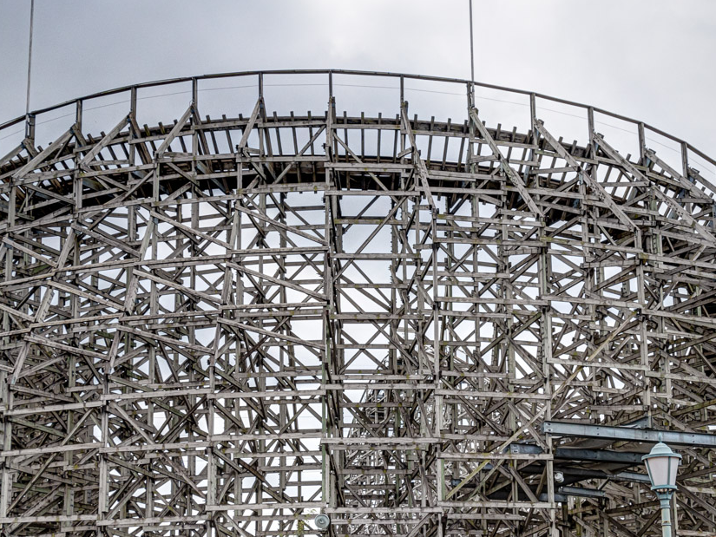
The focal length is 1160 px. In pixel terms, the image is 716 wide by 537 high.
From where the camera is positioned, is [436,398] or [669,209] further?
[669,209]

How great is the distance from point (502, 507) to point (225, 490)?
7386 mm

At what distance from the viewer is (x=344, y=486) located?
36.7 m

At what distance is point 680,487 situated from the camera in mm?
31078

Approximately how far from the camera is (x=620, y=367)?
1167 inches

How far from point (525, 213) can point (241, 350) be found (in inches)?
359

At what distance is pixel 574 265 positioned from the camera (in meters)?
33.9

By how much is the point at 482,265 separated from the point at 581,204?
12.4ft

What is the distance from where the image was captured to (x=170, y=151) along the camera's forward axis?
35515 mm

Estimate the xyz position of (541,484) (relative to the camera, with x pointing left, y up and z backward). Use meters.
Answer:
(-5.04, -5.94, -31.52)

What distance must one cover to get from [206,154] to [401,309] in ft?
26.0

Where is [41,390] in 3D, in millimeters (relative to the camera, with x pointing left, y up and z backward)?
(9415, -3645, -34517)

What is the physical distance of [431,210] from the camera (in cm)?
3252

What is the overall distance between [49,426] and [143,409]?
9.27 feet

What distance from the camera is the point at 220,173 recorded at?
35036mm

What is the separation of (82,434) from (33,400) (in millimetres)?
2907

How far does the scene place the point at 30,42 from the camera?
39298 mm

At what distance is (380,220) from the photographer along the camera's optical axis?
110ft

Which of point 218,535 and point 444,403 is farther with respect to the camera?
point 444,403

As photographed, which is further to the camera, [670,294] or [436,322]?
[670,294]

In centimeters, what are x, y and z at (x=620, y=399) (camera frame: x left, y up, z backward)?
(-776, -387, -3399)
